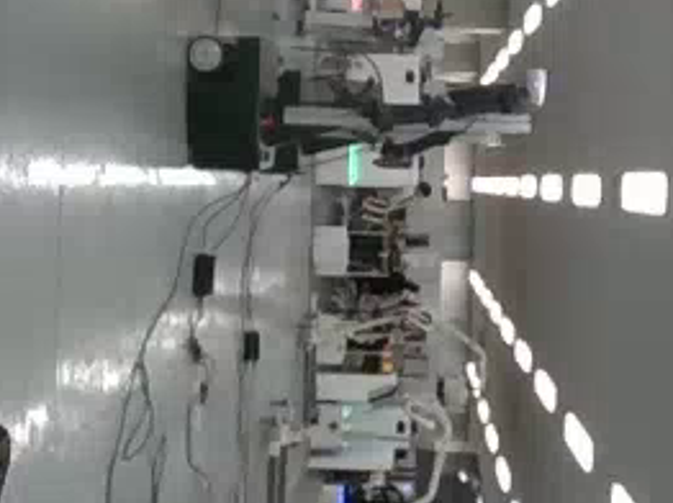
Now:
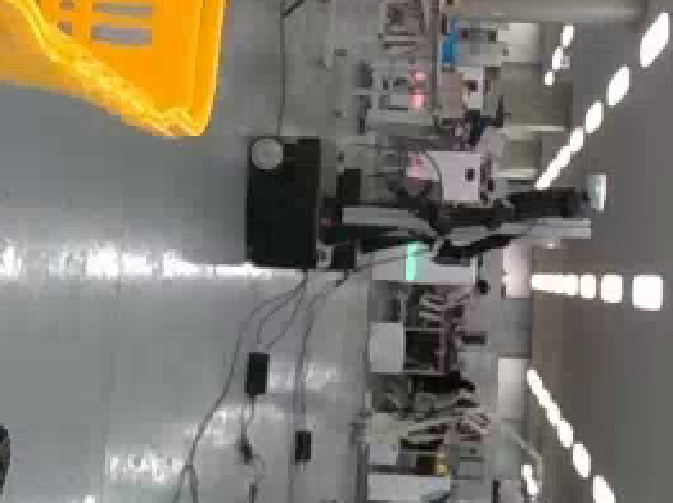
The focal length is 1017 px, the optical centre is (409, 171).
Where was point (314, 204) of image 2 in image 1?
[255, 104]
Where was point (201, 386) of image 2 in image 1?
[148, 288]
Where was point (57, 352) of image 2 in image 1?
[3, 253]
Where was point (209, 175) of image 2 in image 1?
[148, 81]
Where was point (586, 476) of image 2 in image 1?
[529, 370]
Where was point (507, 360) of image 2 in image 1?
[449, 263]
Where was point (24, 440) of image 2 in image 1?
out of view
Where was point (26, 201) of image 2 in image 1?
out of view
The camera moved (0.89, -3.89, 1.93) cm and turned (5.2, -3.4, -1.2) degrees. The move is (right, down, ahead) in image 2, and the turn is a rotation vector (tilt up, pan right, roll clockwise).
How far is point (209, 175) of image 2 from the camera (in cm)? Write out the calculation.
Same point in image 1: (148, 81)
Lens distortion: small
Corrected for the turn = (148, 81) rotated by (-5.2, 3.4, 1.2) degrees = (213, 169)
Parallax in y = 169 - 175 = -6 px, too small to triangulate
Depth by eye ≈ 391.6 cm
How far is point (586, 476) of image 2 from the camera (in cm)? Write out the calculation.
Same point in image 1: (529, 370)
Lens distortion: small
Corrected for the turn = (529, 370) rotated by (-5.2, 3.4, 1.2) degrees = (589, 473)
Parallax in x = 589 - 586 = 3 px, too small to triangulate
Depth by eye ≈ 899.7 cm
